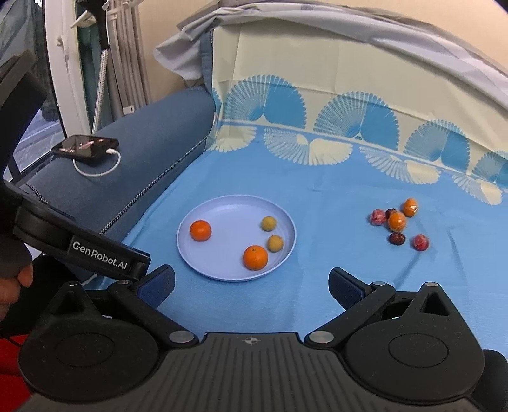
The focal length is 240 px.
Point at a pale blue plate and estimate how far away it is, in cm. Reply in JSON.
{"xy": [222, 269], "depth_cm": 35.8}
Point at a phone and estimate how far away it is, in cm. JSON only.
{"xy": [86, 146], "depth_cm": 35.9}
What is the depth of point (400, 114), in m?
0.580
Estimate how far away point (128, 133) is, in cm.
44.6
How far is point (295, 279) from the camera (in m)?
0.344
